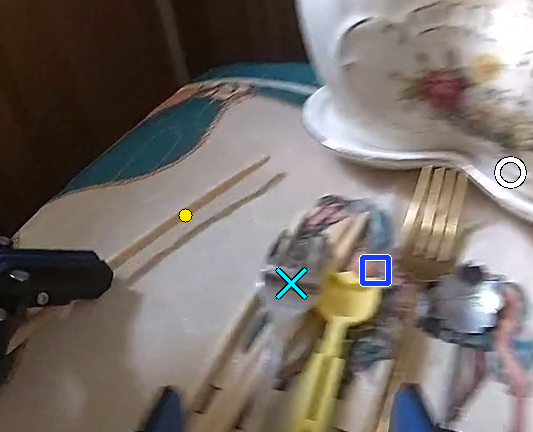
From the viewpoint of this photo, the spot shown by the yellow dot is 22.9 cm away.
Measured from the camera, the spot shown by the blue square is 18.5 cm away.
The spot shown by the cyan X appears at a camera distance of 16.6 cm.
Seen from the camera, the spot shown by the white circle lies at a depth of 17.3 cm.
